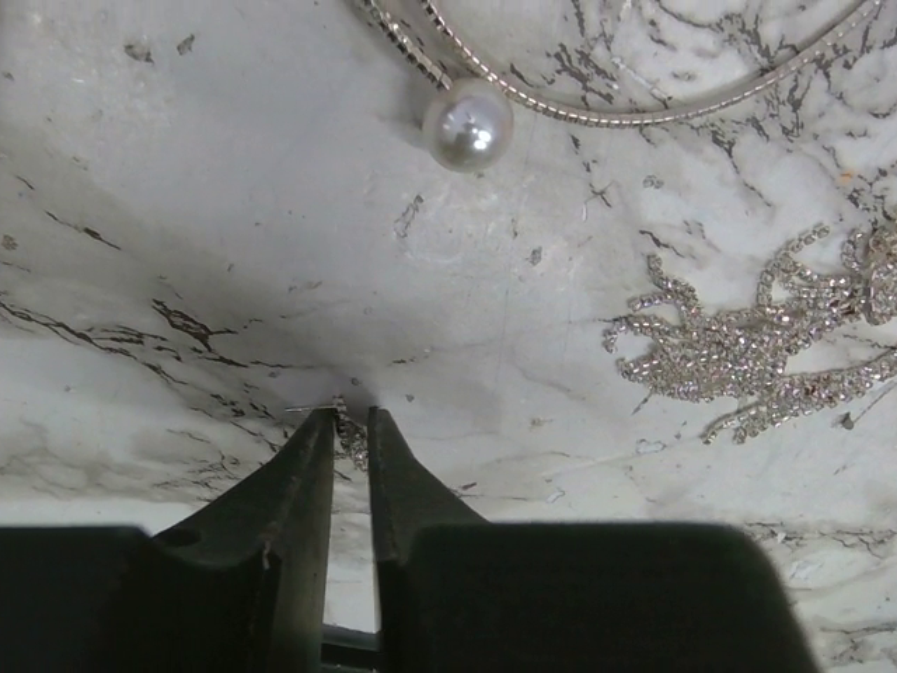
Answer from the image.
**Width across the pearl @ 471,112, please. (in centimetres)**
1.5 centimetres

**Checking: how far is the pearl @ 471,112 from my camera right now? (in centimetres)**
10.0 centimetres

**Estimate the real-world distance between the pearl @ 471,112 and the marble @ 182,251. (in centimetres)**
6.1 centimetres

